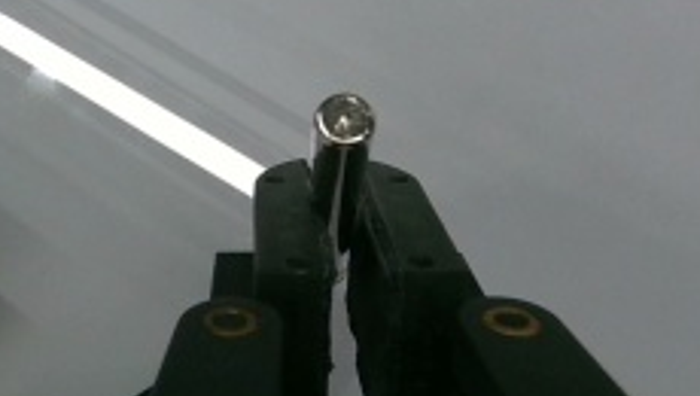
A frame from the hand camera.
> Let me know the depth of the spot at x=649, y=187.
160 millimetres
> Which object lies further away from the lens, the spot at x=546, y=105 or the spot at x=132, y=272?
the spot at x=546, y=105
> Is the camera more than 80 millimetres away from the spot at x=144, y=278? (Y/N)
Y
> What is the distance between the spot at x=144, y=278 and the spot at x=47, y=196, measured point to point?
31 millimetres
> I want to know how far the spot at x=77, y=199 is from the camera.
146 millimetres
